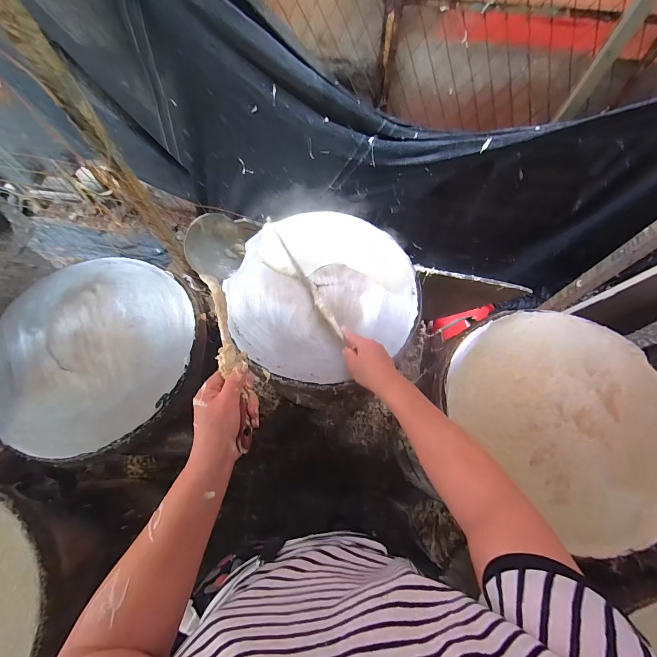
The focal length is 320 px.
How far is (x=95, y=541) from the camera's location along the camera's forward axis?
534 mm

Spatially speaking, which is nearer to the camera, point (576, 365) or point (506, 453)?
point (506, 453)

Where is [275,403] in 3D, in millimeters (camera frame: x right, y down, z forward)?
(-170, 244, 1022)

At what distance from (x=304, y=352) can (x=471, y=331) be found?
0.30 m

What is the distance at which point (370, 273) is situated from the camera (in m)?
0.62

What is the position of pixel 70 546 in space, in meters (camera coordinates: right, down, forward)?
(-0.405, 0.342, 0.489)

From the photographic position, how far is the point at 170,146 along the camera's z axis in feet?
4.13

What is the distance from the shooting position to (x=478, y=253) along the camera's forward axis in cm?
156.1

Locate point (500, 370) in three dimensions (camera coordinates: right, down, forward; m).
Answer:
(0.292, 0.071, 0.543)

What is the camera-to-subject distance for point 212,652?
0.23 metres

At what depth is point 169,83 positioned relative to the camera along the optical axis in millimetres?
1051

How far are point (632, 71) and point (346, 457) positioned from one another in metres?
1.56

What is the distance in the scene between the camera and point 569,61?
0.95 metres

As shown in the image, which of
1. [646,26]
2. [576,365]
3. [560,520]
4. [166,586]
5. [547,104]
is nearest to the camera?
[166,586]

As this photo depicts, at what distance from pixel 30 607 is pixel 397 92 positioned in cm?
149.2

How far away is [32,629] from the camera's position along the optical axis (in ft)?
1.35

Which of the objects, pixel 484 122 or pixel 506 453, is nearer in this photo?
pixel 506 453

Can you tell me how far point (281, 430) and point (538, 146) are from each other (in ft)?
4.50

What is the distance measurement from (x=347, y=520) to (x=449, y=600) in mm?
1114

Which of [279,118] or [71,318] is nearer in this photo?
[71,318]

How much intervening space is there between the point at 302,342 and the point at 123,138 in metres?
1.33

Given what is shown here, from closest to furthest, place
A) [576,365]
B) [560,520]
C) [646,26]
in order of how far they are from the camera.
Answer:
[560,520] < [576,365] < [646,26]

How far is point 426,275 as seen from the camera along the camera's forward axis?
72.2cm
